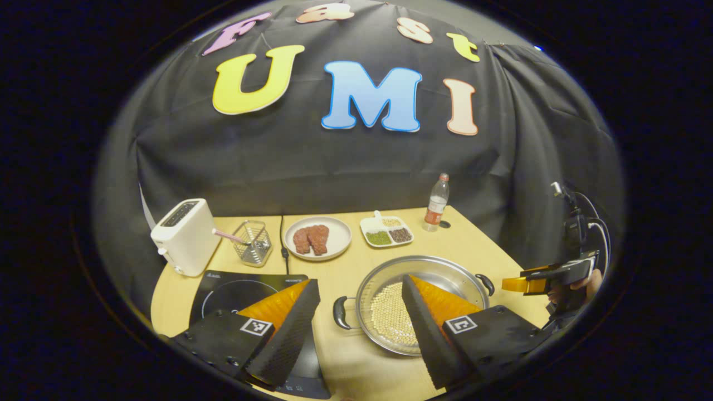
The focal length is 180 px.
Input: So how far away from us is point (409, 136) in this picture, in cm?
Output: Roughly 64.7 cm
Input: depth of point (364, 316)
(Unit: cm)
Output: Roughly 28.5 cm
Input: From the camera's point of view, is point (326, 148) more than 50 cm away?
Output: Yes
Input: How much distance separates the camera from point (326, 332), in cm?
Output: Roughly 28.2 cm
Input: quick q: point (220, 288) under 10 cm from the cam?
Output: No
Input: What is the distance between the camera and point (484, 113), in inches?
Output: Roughly 25.1 in
